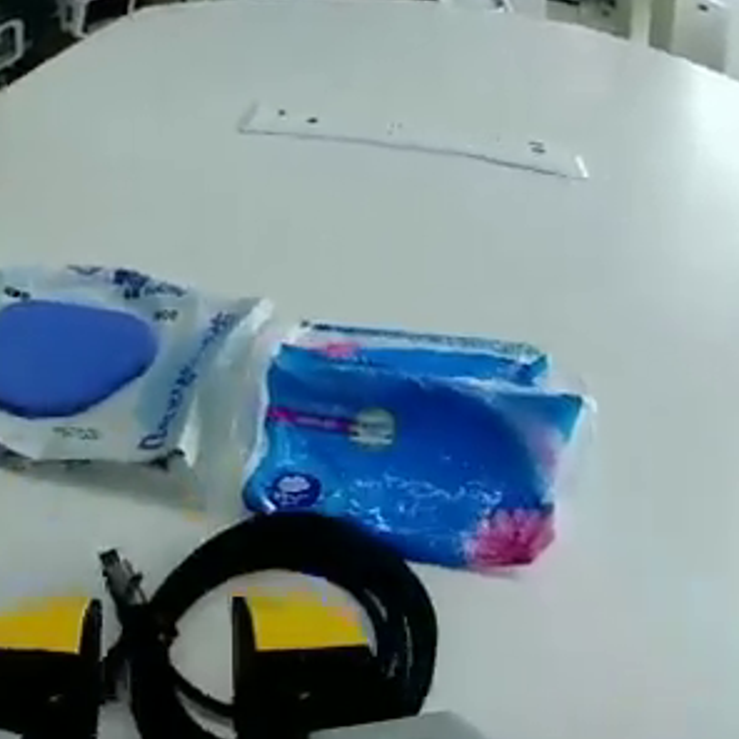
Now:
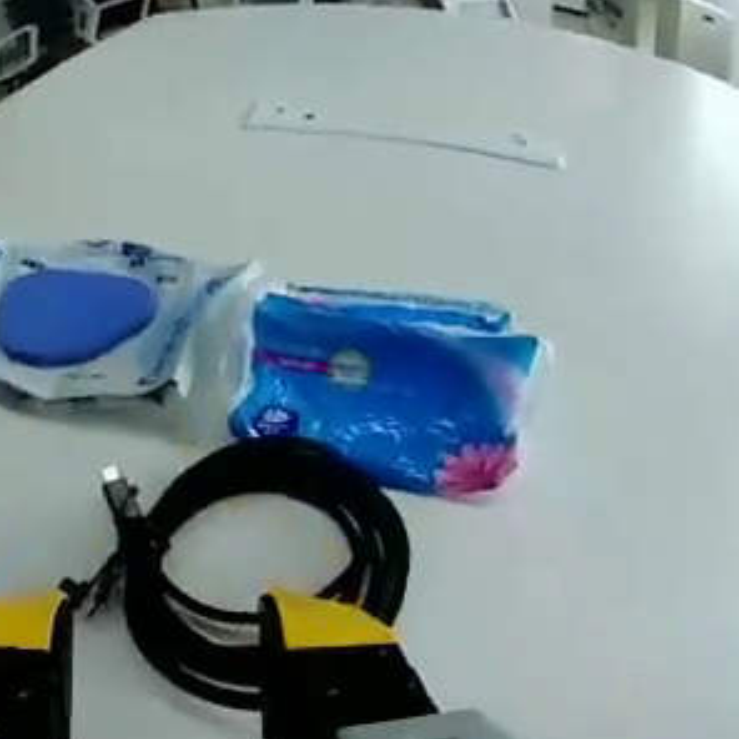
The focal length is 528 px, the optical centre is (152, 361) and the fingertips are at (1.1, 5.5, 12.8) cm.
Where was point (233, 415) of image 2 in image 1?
[246, 487]
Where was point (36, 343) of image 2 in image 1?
[22, 390]
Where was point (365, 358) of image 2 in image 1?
[391, 415]
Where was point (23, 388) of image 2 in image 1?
[9, 446]
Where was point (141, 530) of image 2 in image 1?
[146, 620]
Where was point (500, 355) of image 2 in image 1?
[540, 416]
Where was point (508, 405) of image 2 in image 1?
[547, 471]
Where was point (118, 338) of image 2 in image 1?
[114, 384]
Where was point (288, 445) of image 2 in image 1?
[308, 522]
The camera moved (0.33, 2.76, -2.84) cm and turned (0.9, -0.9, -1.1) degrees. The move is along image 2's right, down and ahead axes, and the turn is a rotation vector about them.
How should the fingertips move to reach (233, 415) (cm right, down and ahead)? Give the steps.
Match in image 1: (246, 487)
Lens distortion: small
Corrected for the turn = (246, 487) rotated by (-0.9, 0.9, 1.1) degrees = (252, 498)
Parallax in y = 498 − 415 = 83 px
Pixels from centre = 498 − 361 = 137 px
Depth = (focal length × move down − pixels from centre × move ahead) / parallax = (528 × 2.76 − 137 × (-2.84)) / 83 = (1457.28 − (-389.08)) / 83 = 1846.36 / 83 = 22.2 cm
Right of the camera = (x − centre x) × depth / focal length = (233 − 152) × 22.2 / 528 = 3.4 cm
Down from the camera = (y − centre y) × depth / focal length = (415 − 361) × 22.2 / 528 = 2.3 cm
From the fingertips = (right, down, depth) − fingertips = (3.4, 2.3, 22.2) − (1.1, 5.5, 12.8) = (2.3, -3.2, 9.4) cm
Would the fingertips close on that exact spot? no
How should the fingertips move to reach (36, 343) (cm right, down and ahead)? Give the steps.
Match in image 1: (22, 390)
Lens distortion: small
Corrected for the turn = (22, 390) rotated by (-0.9, 0.9, 1.1) degrees = (30, 396)
Parallax in y = 396 − 343 = 53 px
Pixels from centre = 396 − 361 = 35 px
Depth = (focal length × move down − pixels from centre × move ahead) / parallax = (528 × 2.76 − 35 × (-2.84)) / 53 = (1457.28 − (-99.4)) / 53 = 1556.68 / 53 = 29.4 cm
Right of the camera ≈ -6.6 cm
Down from the camera ≈ -1.1 cm
From the fingertips = (right, down, depth) − fingertips = (-6.6, -1.1, 29.4) − (1.1, 5.5, 12.8) = (-7.7, -6.6, 16.6) cm
Would the fingertips close on that exact spot? no
